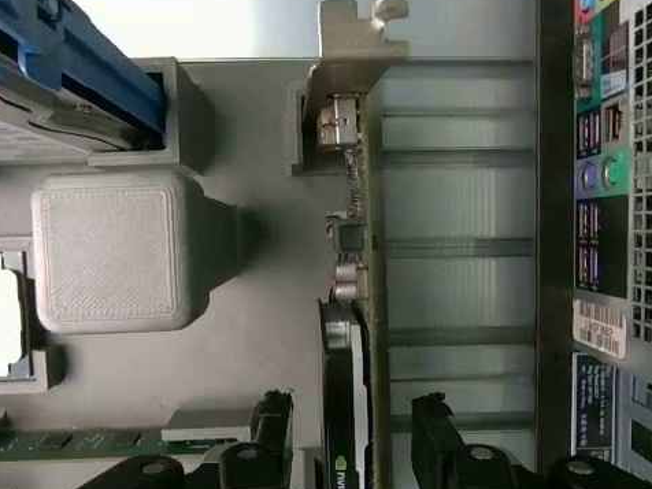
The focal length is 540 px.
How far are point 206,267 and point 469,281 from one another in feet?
0.516

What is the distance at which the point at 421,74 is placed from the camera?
0.240 m

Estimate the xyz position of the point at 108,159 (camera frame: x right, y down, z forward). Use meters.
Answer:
(-0.079, -0.031, 0.195)

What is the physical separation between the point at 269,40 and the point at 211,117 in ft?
0.140

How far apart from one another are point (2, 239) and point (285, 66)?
0.456 feet

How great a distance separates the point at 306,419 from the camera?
0.782 feet

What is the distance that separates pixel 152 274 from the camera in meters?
0.094

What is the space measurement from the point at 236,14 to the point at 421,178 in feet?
0.357

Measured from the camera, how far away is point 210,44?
0.236m

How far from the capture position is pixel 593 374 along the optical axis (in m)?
0.228

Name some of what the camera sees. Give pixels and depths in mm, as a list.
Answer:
- grey tray (243, 326): 236 mm
- gpu (348, 367): 160 mm

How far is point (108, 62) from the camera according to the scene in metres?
0.141

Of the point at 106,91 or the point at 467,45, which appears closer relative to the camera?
the point at 106,91

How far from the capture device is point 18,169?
22.8cm

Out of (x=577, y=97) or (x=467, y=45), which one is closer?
(x=577, y=97)

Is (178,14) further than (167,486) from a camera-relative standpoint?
Yes

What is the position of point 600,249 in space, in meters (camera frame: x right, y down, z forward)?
(0.105, 0.002, 0.206)

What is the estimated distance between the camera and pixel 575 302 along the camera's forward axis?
224 millimetres
